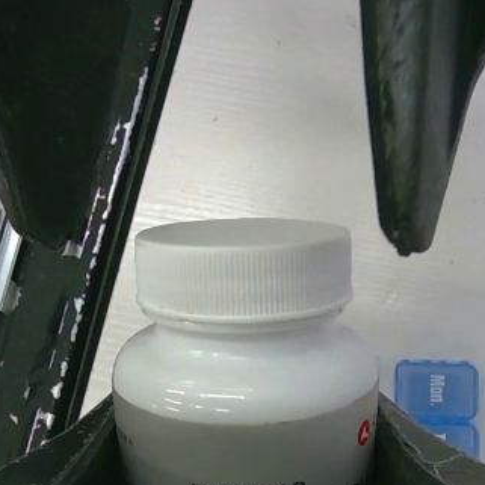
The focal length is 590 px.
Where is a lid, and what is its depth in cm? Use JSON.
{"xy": [216, 271], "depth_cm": 8.9}
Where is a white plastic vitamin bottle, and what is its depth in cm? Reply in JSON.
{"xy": [247, 392], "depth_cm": 9.1}
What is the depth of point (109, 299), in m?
0.33
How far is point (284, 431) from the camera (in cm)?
9.0
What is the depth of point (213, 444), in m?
0.09
